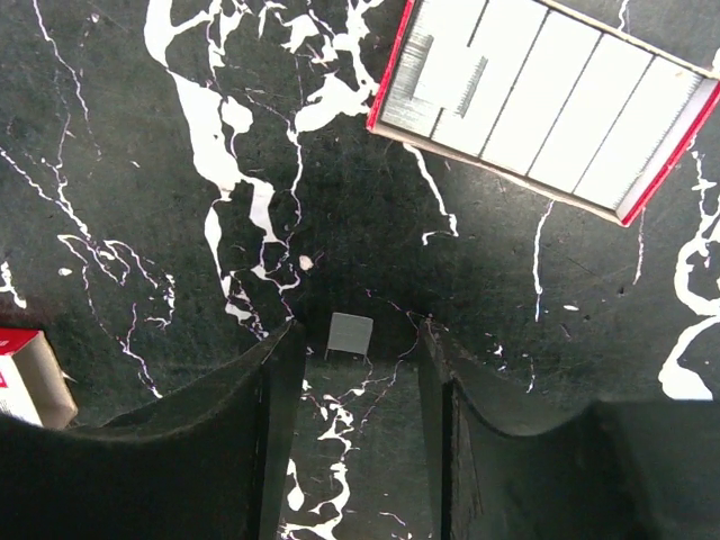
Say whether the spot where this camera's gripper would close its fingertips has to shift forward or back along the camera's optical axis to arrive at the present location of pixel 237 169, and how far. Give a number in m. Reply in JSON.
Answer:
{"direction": "back", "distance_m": 0.021}

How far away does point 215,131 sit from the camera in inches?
4.87

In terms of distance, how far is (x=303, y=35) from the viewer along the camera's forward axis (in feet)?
0.36

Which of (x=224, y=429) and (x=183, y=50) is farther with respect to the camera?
(x=183, y=50)

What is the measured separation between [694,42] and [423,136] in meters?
0.06

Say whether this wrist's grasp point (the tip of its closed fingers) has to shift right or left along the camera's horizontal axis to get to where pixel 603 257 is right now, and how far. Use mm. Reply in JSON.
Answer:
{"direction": "right", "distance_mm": 69}

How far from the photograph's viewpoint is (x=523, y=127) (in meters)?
0.11

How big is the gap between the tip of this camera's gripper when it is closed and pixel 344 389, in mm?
27

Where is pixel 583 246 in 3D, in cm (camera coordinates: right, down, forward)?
(6.2, -0.6, 13.3)

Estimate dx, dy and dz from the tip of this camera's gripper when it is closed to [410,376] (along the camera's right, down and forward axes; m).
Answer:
(0.017, 0.016, 0.011)

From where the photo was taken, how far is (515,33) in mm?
102

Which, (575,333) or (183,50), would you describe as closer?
(183,50)

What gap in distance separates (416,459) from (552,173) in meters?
0.12

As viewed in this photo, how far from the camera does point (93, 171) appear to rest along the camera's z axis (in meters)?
0.13

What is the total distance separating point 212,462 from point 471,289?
0.09 meters

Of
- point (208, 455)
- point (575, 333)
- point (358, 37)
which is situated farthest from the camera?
point (575, 333)

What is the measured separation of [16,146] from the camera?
129 mm

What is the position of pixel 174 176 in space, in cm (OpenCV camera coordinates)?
(-4.8, -2.5, 13.1)

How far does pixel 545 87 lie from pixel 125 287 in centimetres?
12.8

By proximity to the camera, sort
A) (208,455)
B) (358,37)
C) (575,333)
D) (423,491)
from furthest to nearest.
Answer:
(423,491) → (575,333) → (358,37) → (208,455)

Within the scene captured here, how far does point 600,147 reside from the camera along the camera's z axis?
11.2 cm

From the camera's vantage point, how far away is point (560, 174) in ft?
0.38

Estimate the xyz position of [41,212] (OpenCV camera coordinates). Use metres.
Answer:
(-0.088, -0.016, 0.139)

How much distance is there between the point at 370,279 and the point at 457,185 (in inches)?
1.46

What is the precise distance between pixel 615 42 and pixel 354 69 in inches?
2.27

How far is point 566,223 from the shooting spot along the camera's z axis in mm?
130

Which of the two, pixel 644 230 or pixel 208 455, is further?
pixel 644 230
